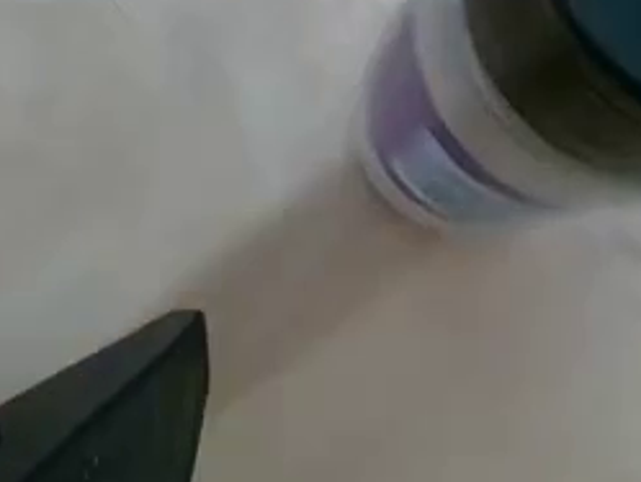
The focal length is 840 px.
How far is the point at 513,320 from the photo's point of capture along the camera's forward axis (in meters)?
0.185

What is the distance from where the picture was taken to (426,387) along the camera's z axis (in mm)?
183

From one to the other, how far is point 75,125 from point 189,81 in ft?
0.083

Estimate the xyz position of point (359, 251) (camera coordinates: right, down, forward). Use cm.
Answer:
(0.9, 0.2, 18.2)

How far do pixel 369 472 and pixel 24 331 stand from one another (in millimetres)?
78

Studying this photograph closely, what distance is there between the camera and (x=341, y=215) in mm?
182

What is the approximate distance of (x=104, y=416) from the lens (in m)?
0.079

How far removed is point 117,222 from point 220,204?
0.022 meters

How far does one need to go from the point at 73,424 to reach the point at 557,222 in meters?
0.135

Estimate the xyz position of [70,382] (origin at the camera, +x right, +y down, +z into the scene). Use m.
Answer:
(-0.024, 0.014, 0.084)

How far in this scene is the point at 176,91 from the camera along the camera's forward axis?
18.0 cm

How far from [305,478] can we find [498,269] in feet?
0.200

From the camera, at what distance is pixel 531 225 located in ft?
0.607

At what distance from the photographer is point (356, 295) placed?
7.16 inches

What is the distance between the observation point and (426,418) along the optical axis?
183 millimetres

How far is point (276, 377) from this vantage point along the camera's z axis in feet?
0.592

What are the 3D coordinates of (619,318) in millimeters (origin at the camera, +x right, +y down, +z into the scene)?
(68, 17, 186)
